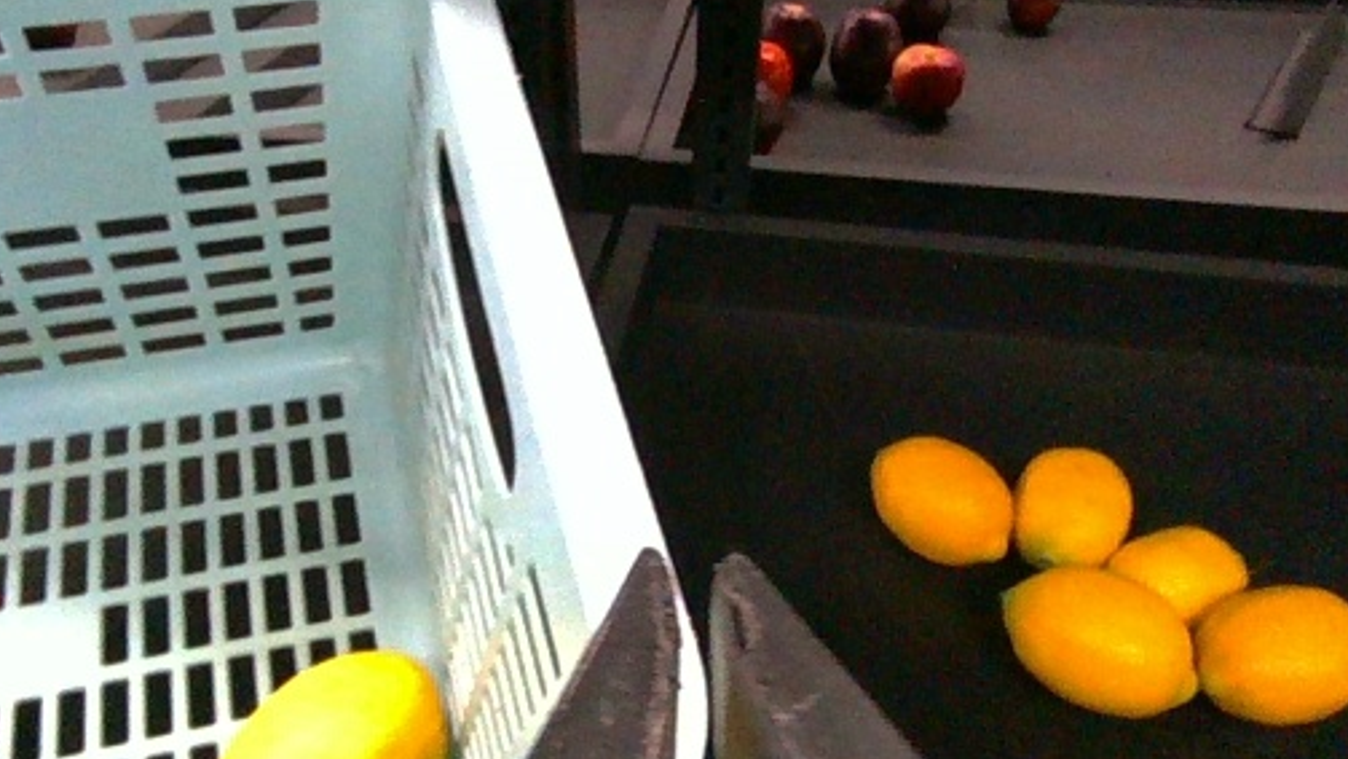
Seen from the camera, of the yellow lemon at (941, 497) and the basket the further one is the yellow lemon.
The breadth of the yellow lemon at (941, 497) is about 7.6 centimeters.
